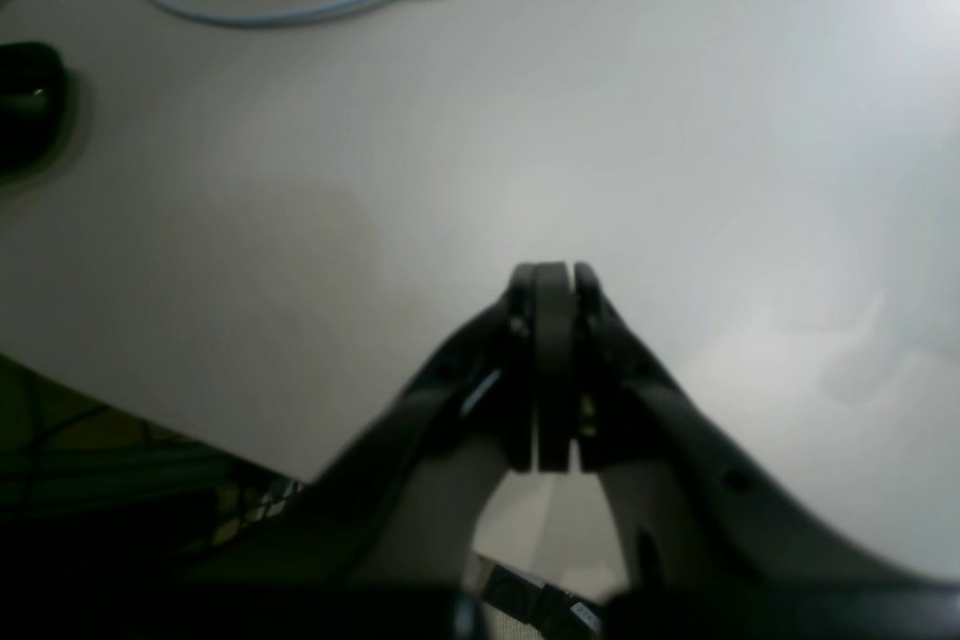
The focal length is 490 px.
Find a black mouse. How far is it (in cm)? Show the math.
Location: (10, 111)
Endpoints: (20, 43), (20, 176)
Size in pixels = 176 − 43 = 133 px
True size ≈ 6.9 cm
Distance from the camera = focal length × true size / size in pixels = 490 × 6.9 / 133 = 25.4 cm
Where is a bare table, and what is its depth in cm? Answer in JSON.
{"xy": [683, 173], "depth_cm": 21.2}
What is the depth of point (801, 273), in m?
0.198
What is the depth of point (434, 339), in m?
0.205
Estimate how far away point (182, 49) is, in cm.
25.5
